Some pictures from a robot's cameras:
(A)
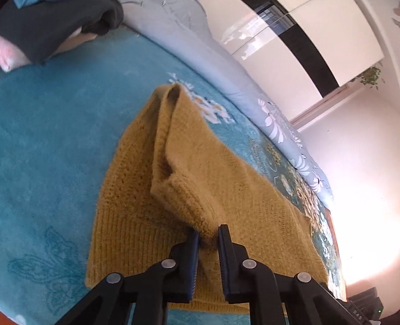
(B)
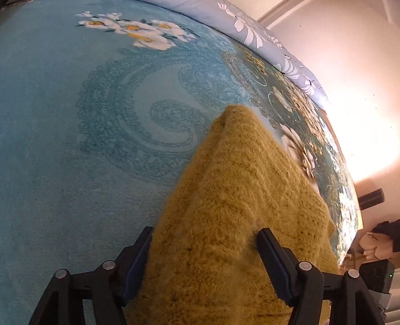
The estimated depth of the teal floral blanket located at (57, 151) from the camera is 0.101 meters.
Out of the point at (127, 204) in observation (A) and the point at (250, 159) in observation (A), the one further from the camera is the point at (250, 159) in observation (A).
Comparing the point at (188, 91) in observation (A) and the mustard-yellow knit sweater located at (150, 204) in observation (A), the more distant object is the point at (188, 91) in observation (A).
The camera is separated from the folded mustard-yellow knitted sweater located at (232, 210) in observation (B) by 0.098 meters.
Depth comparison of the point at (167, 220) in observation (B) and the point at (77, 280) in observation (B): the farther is the point at (167, 220) in observation (B).
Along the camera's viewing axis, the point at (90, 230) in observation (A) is 0.128 meters out.
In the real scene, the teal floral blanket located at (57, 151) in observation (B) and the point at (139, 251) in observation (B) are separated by 0.095 meters, point to point.
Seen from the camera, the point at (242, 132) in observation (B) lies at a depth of 0.138 meters.
